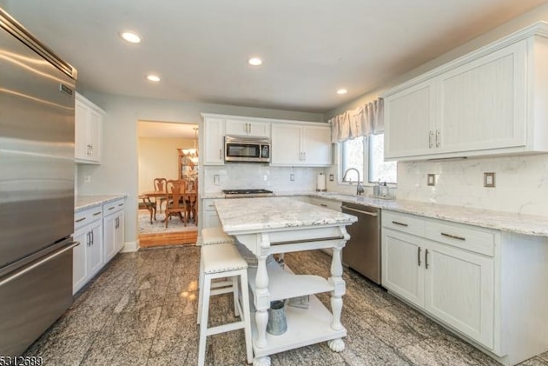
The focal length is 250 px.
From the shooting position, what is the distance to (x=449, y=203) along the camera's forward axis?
2.42 m

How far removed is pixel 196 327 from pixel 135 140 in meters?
3.13

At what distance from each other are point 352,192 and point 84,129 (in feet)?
12.9

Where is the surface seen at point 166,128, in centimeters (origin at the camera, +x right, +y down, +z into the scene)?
(-299, -152, 682)

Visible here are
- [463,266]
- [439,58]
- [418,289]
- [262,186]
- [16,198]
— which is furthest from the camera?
[262,186]

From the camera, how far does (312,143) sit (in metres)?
4.51

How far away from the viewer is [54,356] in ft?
5.42

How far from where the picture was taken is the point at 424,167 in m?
2.71

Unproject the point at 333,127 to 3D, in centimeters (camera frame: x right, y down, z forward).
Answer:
(107, -100, 440)

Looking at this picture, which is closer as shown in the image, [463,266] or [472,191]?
[463,266]

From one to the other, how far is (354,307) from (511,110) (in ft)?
6.38

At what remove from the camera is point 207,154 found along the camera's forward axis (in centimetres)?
394

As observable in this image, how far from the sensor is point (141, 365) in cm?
157

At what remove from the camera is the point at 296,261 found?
135 inches

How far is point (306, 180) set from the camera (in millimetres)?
4849

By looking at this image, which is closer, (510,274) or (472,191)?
(510,274)

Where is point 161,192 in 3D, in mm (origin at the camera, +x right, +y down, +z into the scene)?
(-2963, 250, 6439)

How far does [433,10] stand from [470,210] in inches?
64.0

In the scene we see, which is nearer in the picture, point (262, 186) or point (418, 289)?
point (418, 289)

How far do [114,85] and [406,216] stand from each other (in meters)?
4.00

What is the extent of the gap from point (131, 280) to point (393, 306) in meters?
2.82

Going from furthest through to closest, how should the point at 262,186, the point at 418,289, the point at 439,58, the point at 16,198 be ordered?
the point at 262,186
the point at 439,58
the point at 418,289
the point at 16,198

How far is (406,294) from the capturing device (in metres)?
2.23
